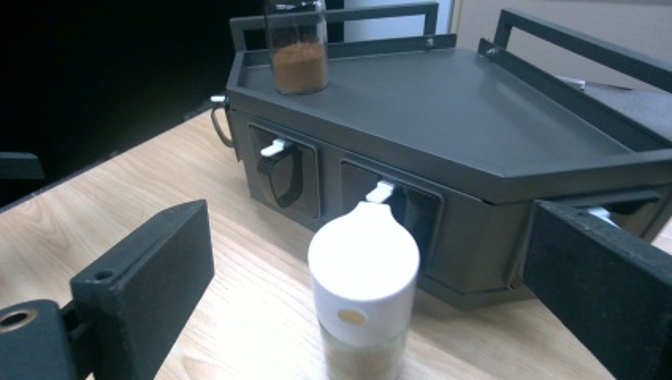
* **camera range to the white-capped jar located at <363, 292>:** 17.9 cm
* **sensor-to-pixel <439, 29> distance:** 154.0 cm
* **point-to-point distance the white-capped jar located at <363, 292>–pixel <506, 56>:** 36.0 cm
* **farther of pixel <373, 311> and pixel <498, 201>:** pixel <498, 201>
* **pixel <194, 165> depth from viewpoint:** 53.1 cm
